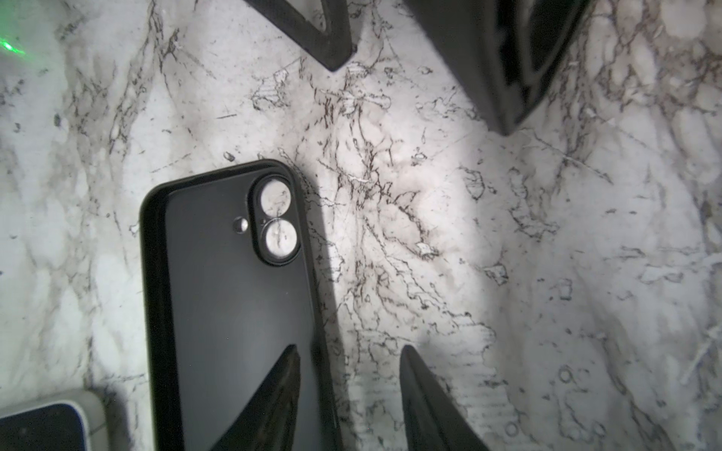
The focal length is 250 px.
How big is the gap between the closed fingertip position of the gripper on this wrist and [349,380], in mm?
22

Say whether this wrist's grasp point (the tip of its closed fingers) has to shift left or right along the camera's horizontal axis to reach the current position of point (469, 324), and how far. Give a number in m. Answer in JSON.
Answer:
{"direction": "right", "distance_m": 0.053}

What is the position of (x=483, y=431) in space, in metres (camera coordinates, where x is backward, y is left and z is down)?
(-0.104, -0.055, 0.083)

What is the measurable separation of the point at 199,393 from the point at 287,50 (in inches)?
6.23

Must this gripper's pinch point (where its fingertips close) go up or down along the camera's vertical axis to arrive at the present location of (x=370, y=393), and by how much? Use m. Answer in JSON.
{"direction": "down", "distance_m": 0.020}

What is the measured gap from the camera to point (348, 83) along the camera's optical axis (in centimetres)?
12.7

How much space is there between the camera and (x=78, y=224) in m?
0.124

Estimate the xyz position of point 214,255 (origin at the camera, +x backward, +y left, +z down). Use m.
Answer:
(-0.117, 0.063, 0.016)

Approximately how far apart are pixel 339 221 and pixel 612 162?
0.422 ft

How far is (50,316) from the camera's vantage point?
4.68 inches

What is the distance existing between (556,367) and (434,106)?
120 millimetres

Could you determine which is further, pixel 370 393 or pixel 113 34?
pixel 113 34

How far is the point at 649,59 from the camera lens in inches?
4.78

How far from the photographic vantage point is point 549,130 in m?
0.119

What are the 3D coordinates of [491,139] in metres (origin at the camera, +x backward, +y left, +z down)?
(-0.120, -0.067, -0.035)

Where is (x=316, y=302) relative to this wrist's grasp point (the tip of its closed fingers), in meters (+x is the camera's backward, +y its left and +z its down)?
(-0.014, 0.014, -0.016)

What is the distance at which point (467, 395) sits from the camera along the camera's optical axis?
0.348ft

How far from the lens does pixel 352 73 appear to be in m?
0.128

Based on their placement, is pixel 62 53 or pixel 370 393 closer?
pixel 370 393

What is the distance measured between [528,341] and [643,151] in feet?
0.322

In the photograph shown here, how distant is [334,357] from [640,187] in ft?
0.508

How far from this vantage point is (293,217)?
0.119 metres

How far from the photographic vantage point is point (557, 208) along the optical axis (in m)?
0.114

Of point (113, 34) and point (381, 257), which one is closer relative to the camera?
point (381, 257)

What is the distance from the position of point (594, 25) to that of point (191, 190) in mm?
212
